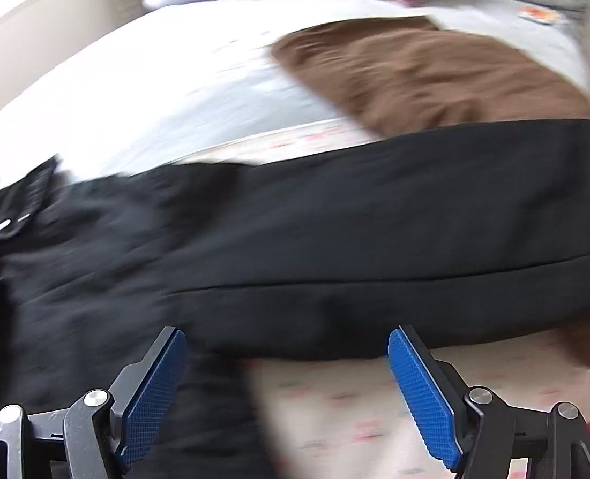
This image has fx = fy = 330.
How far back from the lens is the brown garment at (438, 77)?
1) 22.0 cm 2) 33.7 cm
2) 33.7 cm
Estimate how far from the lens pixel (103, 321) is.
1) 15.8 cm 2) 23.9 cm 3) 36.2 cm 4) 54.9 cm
2) 23.9 cm
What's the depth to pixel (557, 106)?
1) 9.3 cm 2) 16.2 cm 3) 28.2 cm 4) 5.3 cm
3) 28.2 cm
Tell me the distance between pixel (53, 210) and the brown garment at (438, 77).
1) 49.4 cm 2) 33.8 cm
1) 49.4 cm
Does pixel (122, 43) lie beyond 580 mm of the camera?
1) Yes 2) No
1) Yes
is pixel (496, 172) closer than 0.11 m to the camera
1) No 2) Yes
1) No
